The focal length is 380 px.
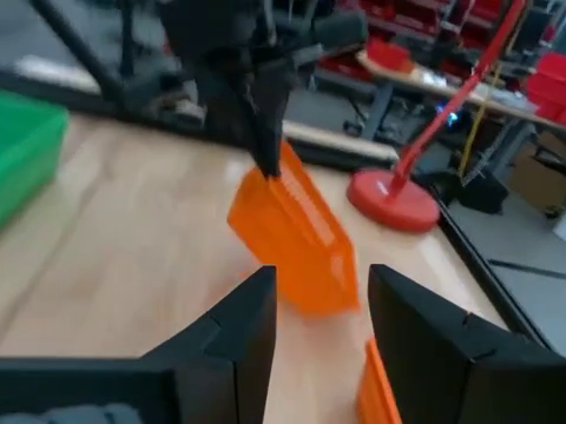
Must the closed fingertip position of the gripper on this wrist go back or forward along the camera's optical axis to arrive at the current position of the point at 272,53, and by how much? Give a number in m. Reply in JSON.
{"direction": "forward", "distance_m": 0.159}

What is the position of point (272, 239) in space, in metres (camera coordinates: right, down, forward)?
(-0.008, 0.023, 0.324)

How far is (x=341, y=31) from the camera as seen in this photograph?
25.0 centimetres

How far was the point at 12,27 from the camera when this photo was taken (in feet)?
8.792

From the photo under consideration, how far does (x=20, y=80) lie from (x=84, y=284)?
438mm

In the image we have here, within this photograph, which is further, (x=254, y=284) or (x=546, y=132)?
(x=546, y=132)

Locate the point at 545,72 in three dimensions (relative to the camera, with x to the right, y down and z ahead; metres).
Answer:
(1.653, -0.880, 2.384)

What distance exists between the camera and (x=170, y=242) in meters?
0.396

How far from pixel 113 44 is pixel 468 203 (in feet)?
8.818

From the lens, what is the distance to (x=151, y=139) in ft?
1.874

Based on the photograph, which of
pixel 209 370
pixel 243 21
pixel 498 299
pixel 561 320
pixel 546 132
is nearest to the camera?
pixel 209 370

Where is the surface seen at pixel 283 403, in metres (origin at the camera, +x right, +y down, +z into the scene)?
(0.000, 0.143, 0.284)

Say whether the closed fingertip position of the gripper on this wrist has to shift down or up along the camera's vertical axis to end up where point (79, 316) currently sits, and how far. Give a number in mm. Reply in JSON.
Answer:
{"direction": "down", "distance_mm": 62}

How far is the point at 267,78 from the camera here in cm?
26.8

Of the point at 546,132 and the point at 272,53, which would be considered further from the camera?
the point at 546,132

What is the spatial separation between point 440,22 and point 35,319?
396.6cm

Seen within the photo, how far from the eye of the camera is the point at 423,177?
661 mm

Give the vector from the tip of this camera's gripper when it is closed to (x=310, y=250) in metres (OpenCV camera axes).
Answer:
(0.012, 0.013, 0.214)

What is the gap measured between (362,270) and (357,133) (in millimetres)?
3199

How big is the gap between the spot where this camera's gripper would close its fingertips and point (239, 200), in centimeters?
21.7

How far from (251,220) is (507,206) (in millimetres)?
3299

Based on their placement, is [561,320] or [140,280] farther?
[561,320]

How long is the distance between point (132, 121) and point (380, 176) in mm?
400

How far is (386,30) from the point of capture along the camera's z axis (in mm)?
3467

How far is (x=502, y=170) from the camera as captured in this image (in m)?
3.336

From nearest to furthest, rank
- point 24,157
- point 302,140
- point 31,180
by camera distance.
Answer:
point 24,157 < point 31,180 < point 302,140

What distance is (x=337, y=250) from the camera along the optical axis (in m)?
0.347
